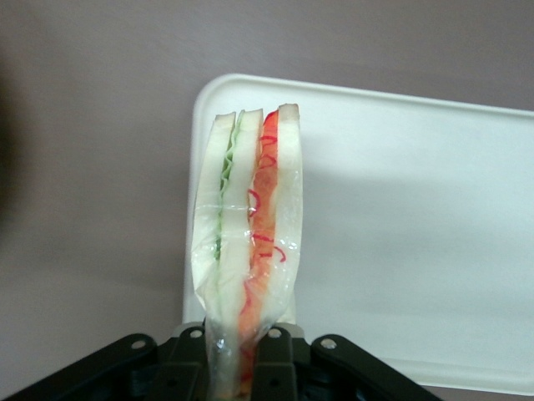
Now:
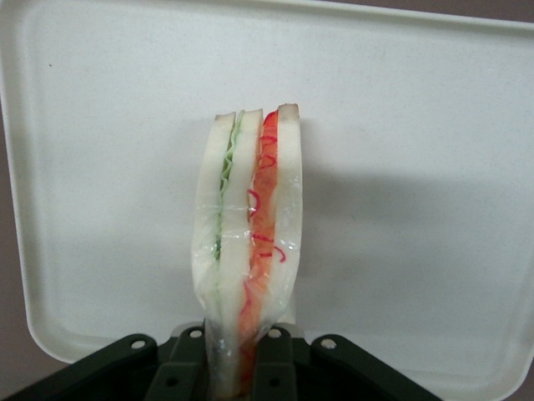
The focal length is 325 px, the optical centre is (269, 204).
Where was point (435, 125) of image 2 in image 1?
[517, 185]
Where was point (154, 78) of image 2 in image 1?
[311, 148]
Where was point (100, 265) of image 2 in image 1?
hidden
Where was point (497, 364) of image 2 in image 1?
out of view
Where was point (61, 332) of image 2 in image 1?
hidden
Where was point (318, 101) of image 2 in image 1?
[432, 167]
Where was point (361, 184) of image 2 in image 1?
[458, 227]
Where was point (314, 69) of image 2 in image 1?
[431, 145]
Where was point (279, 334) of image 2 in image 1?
on the gripper
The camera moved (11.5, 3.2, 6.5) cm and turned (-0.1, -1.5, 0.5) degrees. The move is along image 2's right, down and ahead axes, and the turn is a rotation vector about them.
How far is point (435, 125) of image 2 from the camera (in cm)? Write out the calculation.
In image 1: (517, 185)
Lens distortion: small
Corrected for the turn = (517, 185) rotated by (0.1, 1.5, -0.5) degrees = (531, 182)
Shift in x = 531 - 435 = 96 px
Pixels from centre = 531 - 269 = 262 px
Depth = (focal length · move right - pixels from centre · move ahead) / shift = (325 · 11.5 - 262 · 6.5) / 96 = (3737.5 - 1703) / 96 = 2034.5 / 96 = 21.2 cm
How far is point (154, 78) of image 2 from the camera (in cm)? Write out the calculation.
In image 1: (311, 148)
Lens distortion: small
Corrected for the turn = (311, 148) rotated by (0.1, 1.5, -0.5) degrees = (319, 147)
Shift in x = 319 - 154 = 165 px
Pixels from centre = 319 - 269 = 50 px
Depth = (focal length · move right - pixels from centre · move ahead) / shift = (325 · 11.5 - 50 · 6.5) / 165 = (3737.5 - 325) / 165 = 3412.5 / 165 = 20.7 cm
